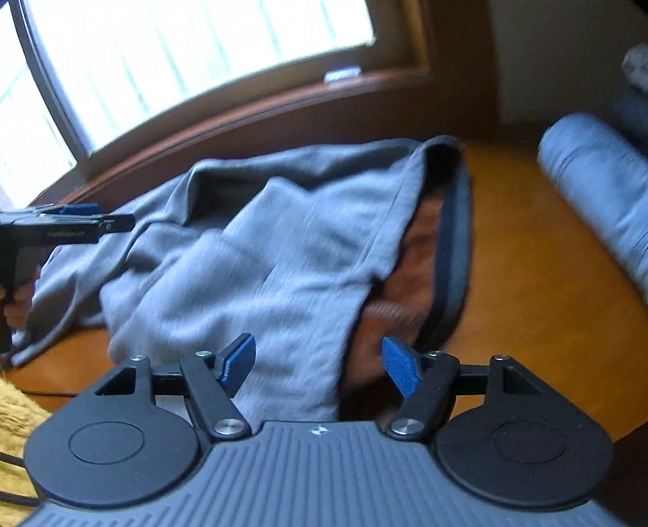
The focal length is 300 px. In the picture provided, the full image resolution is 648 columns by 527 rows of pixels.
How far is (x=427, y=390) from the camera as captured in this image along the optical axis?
0.071 metres

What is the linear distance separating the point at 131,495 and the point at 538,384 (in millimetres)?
101

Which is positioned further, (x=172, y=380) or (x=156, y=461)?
(x=172, y=380)

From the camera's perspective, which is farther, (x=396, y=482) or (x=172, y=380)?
(x=172, y=380)

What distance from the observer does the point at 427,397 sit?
0.227 feet

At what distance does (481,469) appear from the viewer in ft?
0.142

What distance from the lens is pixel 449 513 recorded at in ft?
0.117

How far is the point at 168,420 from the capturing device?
0.055m

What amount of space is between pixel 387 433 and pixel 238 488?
0.033 m

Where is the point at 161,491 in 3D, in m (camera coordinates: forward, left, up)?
(0.037, 0.030, -0.038)

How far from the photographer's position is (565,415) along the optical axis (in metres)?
0.051

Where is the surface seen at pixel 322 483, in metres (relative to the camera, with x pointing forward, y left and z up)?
(0.044, 0.001, -0.036)

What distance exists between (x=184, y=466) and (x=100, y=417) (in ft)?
0.094

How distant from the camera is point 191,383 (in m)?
0.072

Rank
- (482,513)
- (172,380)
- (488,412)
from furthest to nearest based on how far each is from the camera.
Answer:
(172,380) → (488,412) → (482,513)

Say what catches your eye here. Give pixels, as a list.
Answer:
- orange-brown table (527, 259)
- garment (258, 259)
- yellow fuzzy cloth (15, 421)

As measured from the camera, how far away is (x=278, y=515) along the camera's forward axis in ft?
0.121
